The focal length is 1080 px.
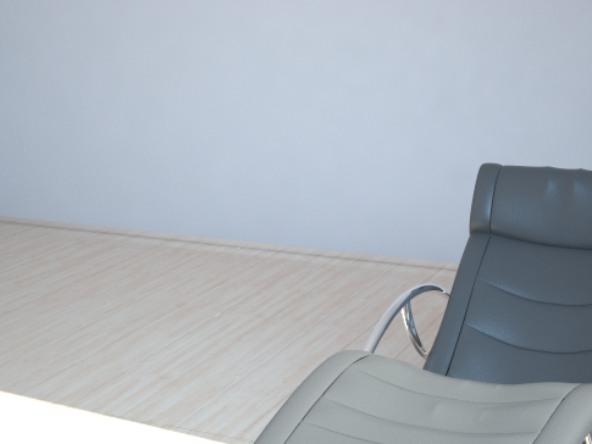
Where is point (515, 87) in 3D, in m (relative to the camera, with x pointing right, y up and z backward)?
(1.14, 0.70, -5.55)

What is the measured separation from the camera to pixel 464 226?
5851mm

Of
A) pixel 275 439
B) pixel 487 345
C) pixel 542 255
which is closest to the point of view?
pixel 275 439

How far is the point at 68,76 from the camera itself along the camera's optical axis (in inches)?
267

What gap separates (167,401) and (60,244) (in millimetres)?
2612

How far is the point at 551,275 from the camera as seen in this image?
11.9 ft

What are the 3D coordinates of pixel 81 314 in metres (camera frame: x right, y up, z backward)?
(-1.05, -0.45, -5.39)

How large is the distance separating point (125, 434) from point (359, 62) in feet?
8.79

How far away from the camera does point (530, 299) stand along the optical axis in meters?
3.59

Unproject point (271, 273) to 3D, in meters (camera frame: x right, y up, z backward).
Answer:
(-0.13, -0.28, -5.96)

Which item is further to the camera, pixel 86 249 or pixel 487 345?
pixel 86 249

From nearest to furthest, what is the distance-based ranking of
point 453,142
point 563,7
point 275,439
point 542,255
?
point 275,439, point 542,255, point 563,7, point 453,142

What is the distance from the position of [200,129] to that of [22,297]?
1.47 m

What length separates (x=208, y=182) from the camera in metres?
6.51

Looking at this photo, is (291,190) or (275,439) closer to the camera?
(275,439)

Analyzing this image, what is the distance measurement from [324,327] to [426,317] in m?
0.50

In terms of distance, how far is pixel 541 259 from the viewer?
3.70m

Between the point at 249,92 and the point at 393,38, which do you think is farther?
the point at 249,92

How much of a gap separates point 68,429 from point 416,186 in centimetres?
256

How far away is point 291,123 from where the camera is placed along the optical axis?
6.18 meters

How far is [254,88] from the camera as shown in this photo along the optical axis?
623cm

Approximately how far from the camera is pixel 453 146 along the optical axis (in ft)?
19.0

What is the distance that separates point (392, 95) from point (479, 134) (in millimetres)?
529
